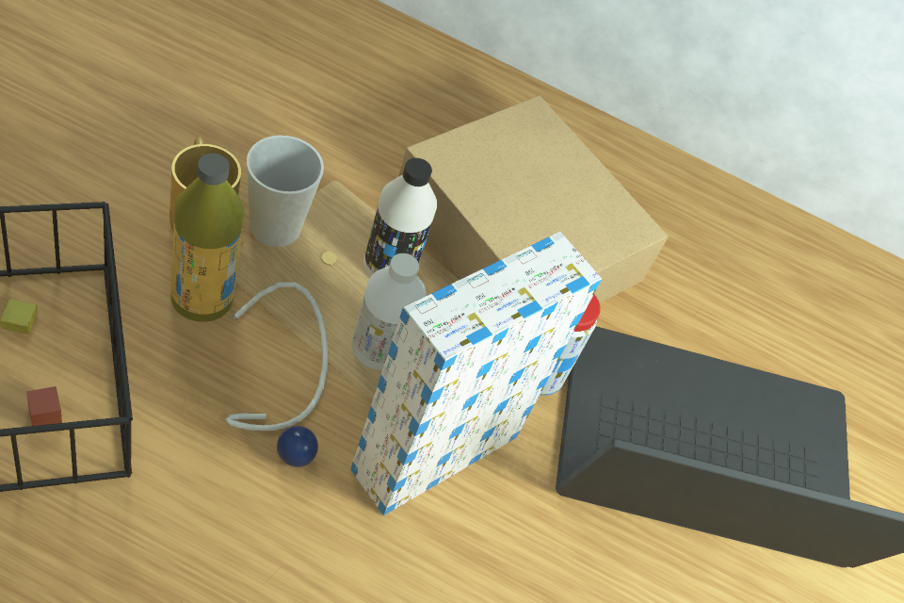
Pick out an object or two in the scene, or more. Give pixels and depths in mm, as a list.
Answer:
- box [533,197]: 1417 mm
- bottle [385,308]: 1251 mm

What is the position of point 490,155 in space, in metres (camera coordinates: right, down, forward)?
(0.046, -0.175, 1.441)

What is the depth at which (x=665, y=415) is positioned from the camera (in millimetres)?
1373

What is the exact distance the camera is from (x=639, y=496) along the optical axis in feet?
4.040

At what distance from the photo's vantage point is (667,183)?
63.51 inches

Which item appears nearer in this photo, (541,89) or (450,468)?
(450,468)

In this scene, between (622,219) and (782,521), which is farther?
(622,219)

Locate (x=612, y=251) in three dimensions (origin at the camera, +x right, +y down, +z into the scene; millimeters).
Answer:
(188, -59, 1395)

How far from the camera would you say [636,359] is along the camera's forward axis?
1.413 m

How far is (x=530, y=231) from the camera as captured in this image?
1385 millimetres

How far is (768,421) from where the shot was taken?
140.3cm

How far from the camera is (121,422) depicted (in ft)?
3.633

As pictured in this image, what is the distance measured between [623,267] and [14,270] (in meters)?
0.689

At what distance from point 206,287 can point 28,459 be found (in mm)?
249

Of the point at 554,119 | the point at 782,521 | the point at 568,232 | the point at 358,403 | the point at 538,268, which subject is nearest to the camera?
the point at 538,268

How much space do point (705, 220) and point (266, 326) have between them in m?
0.615

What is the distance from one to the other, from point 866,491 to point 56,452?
903mm

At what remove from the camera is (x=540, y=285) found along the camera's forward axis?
1.067 m
